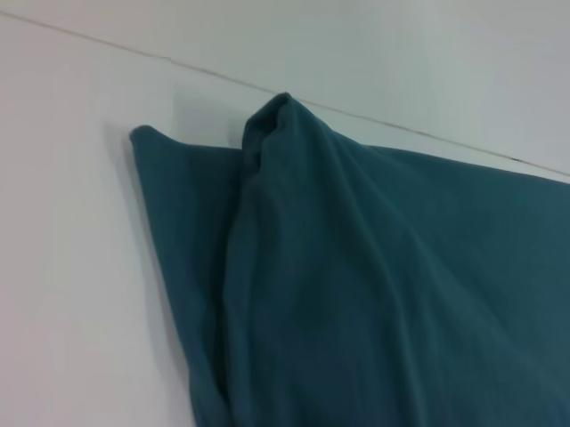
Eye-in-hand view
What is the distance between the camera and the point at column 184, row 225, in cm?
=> It's roughly 24.7 centimeters from the lens.
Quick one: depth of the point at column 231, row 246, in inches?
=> 9.3 inches.
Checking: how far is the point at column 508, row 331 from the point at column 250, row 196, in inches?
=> Close to 7.2 inches.
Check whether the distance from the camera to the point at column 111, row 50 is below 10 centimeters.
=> No
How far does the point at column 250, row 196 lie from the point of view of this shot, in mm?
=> Roughly 251 millimeters from the viewpoint.
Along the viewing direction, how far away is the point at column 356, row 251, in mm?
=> 256 millimeters from the camera.
